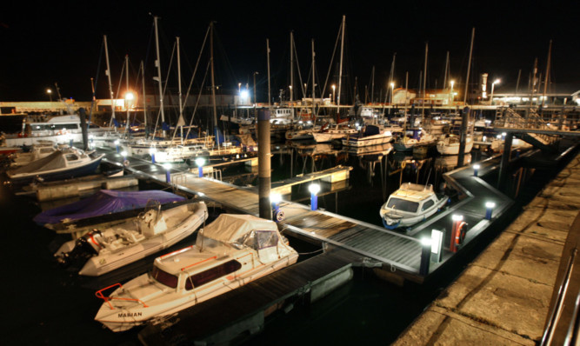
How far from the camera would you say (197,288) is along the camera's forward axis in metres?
8.14

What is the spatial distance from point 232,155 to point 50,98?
71.2 metres

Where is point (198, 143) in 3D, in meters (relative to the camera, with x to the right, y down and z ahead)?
(-9.36, -3.08, 31.12)

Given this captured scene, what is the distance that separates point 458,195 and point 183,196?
16.8 meters

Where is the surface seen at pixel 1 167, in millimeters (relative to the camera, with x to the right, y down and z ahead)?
(-25213, -494, 26516)

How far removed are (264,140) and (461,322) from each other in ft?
27.4

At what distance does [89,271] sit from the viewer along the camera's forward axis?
10242mm

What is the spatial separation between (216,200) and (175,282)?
8.99 metres

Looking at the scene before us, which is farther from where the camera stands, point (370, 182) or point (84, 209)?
point (370, 182)

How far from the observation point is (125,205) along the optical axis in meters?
15.0

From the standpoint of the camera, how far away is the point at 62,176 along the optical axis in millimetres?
22172

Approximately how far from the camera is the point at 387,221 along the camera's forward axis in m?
13.7

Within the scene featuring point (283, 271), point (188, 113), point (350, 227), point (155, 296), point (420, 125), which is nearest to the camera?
point (155, 296)

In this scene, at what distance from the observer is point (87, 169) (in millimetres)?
23438

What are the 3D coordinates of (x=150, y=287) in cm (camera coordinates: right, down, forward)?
(-374, 308, 817)

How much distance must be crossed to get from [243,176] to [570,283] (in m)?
24.8

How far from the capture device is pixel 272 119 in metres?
56.0

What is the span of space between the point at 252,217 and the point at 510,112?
19.1 metres

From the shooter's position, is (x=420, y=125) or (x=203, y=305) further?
(x=420, y=125)

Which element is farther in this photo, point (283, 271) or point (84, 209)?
point (84, 209)

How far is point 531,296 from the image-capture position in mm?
6965

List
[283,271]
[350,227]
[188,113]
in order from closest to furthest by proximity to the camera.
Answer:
1. [283,271]
2. [350,227]
3. [188,113]

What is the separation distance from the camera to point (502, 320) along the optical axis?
20.5ft
